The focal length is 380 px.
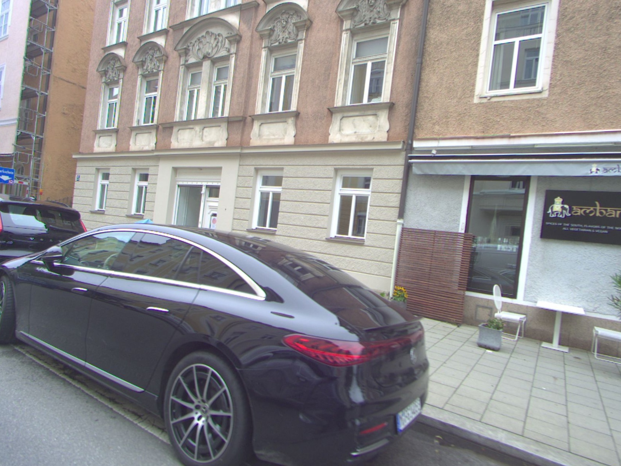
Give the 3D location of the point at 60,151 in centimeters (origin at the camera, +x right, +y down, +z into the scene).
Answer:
(-1271, -400, 1940)

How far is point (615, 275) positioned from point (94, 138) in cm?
1832

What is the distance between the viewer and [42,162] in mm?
18946

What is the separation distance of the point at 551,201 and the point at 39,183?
2152 centimetres

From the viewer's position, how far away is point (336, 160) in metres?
10.1

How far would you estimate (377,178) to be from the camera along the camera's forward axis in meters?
9.43

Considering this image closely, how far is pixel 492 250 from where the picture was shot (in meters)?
8.05

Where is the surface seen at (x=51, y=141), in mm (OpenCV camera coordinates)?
(-12942, -4372, 19033)

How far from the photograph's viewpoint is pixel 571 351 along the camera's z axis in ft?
22.3

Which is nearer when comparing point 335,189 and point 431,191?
point 431,191

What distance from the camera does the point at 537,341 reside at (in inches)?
289

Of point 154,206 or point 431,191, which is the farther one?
point 154,206

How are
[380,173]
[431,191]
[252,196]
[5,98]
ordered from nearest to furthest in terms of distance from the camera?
[431,191], [380,173], [252,196], [5,98]

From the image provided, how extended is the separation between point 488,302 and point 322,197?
183 inches

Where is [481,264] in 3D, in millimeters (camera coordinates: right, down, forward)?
(3606, 641, 8118)

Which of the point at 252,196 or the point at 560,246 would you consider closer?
the point at 560,246

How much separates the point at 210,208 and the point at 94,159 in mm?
7249

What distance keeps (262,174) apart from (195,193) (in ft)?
13.2

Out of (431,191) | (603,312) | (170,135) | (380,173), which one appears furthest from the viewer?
(170,135)

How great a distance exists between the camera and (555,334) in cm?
713

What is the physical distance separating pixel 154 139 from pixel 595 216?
44.2 feet

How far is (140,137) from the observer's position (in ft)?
48.3

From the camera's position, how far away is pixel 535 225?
7.60 m
